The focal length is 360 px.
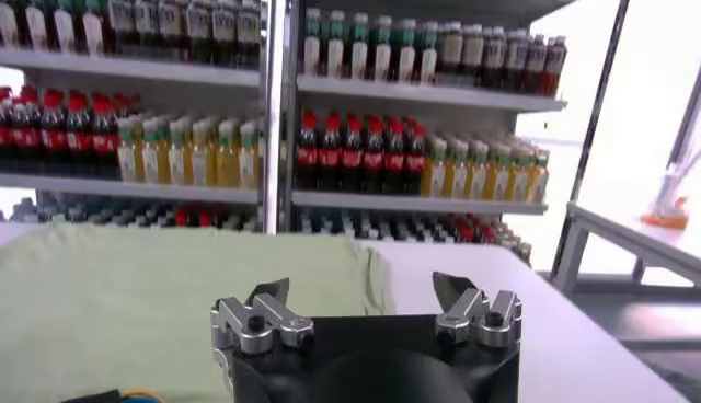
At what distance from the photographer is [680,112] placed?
1.88 metres

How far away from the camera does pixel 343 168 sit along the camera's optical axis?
1174 millimetres

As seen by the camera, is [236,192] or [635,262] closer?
[236,192]

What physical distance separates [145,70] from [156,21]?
0.14 meters

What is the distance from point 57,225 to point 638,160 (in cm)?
244.6

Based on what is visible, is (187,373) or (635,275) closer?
(187,373)

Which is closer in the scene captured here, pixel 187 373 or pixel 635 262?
pixel 187 373

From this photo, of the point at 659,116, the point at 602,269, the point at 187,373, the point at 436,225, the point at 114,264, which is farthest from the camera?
the point at 602,269

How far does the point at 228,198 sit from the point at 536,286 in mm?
903

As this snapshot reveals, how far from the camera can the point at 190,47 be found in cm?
107.5

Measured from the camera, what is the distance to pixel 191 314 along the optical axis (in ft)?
1.36

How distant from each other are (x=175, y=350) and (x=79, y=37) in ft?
3.60

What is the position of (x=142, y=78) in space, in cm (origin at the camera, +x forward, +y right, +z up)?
(131.6, -78.2, 46.2)

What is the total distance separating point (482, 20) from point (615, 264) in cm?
169.7

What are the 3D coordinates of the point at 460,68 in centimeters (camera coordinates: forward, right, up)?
(116.0, 34.4, 43.7)

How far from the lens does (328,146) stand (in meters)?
1.15

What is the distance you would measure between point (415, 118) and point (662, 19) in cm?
135.6

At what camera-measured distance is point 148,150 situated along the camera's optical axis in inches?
43.20

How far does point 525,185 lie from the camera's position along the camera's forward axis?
1234mm

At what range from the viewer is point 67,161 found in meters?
1.09

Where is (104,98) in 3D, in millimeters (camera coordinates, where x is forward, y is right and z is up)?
(1197, -841, 354)

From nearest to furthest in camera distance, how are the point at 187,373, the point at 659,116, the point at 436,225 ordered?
the point at 187,373
the point at 436,225
the point at 659,116

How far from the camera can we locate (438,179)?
3.951ft
